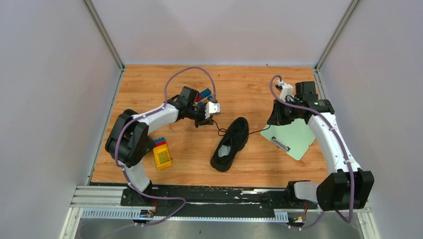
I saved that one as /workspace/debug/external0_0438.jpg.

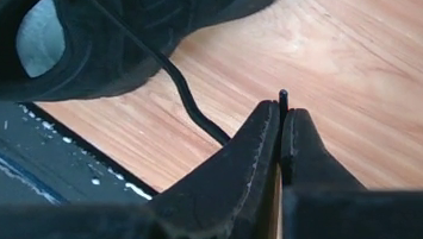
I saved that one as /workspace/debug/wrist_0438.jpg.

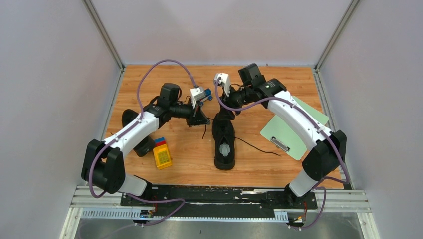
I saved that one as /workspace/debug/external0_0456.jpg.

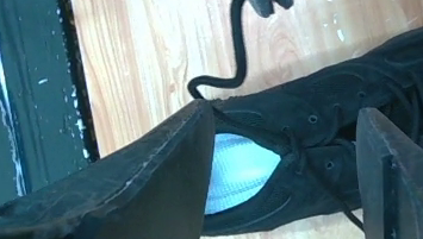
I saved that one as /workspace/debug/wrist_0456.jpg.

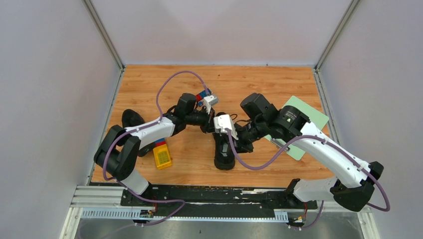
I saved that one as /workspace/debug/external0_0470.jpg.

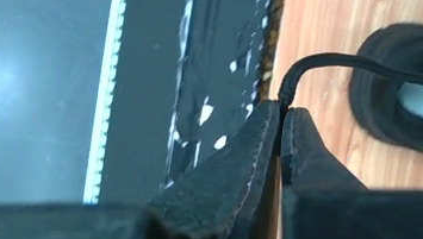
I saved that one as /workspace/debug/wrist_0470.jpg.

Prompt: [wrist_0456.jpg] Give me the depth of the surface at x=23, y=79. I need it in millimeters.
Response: 462

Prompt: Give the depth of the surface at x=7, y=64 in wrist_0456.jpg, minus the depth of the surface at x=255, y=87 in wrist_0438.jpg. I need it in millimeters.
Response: 116

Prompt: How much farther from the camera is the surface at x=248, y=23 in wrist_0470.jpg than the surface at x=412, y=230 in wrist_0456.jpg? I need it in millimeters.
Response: 331

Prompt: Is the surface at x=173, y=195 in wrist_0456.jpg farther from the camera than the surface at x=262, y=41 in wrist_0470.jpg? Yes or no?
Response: no

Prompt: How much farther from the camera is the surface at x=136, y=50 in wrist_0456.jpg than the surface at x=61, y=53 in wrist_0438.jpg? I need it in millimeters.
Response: 81

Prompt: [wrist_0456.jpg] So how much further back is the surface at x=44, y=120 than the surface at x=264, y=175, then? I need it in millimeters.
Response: 158

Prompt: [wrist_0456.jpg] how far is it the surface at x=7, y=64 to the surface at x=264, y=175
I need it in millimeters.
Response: 274

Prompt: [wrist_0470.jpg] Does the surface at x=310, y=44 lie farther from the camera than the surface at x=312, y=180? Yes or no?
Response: yes

